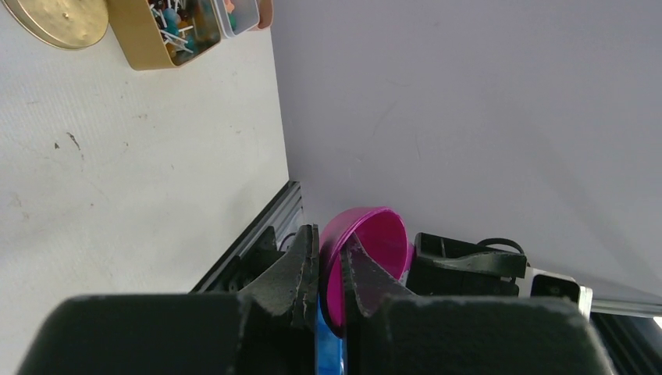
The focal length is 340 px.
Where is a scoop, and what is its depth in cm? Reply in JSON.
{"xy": [379, 239], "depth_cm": 15.3}
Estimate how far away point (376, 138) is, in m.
0.819
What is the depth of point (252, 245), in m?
0.618
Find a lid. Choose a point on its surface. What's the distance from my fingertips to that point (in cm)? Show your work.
Where the fingertips would meet: pixel (332, 233), depth ≈ 14.9 cm
Lid: pixel (58, 19), depth ≈ 26.4 cm
Forward = object depth − fingertip depth = 26.4 − 14.9 = 11.5 cm
Right of the fingertips ≈ -21.7 cm
Down from the fingertips ≈ -15.4 cm
Distance = √(forward² + right² + down²) = √(11.5² + (-21.7)² + (-15.4)²) = 29.0 cm
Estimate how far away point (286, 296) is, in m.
0.072
